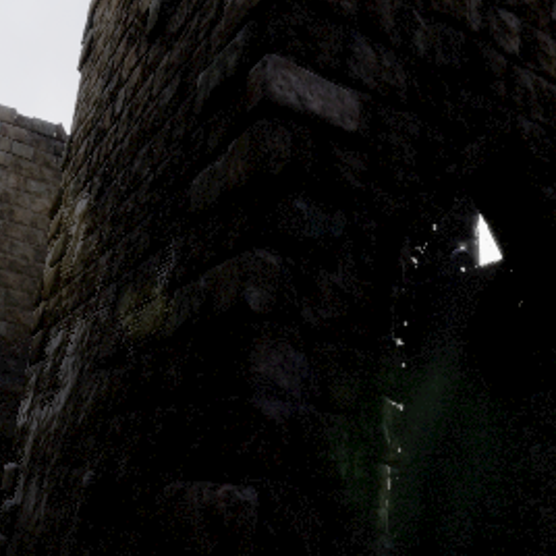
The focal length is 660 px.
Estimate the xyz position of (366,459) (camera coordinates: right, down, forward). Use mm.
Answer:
(488, 1050, 3782)

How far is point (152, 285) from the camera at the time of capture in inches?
198

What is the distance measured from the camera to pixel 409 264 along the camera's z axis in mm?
4318

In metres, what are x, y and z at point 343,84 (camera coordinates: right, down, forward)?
(0.38, -1.19, 4.38)

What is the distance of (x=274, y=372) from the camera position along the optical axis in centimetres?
359

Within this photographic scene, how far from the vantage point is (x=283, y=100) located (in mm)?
4037

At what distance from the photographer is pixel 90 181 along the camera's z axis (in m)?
7.76

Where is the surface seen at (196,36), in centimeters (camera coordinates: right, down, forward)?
(-70, -193, 557)

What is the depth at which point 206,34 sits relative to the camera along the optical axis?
5354mm

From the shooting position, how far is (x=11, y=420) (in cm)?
1468

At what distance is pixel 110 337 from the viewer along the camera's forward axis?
18.3 ft

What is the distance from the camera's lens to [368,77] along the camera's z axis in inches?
178
